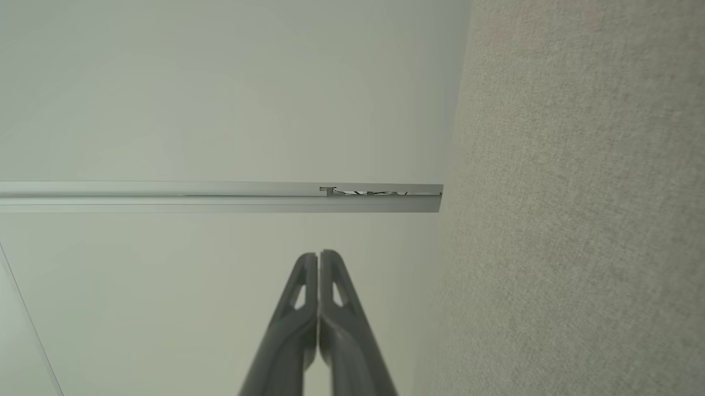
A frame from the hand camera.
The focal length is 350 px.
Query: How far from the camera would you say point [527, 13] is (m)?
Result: The camera is 0.27 m from point [527, 13].
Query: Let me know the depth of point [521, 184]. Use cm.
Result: The depth is 26 cm.
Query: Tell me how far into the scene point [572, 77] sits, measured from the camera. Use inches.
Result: Close to 8 in.
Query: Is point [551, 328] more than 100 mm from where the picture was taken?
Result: Yes
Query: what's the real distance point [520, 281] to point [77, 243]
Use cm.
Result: Around 87 cm.
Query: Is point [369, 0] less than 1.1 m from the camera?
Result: Yes
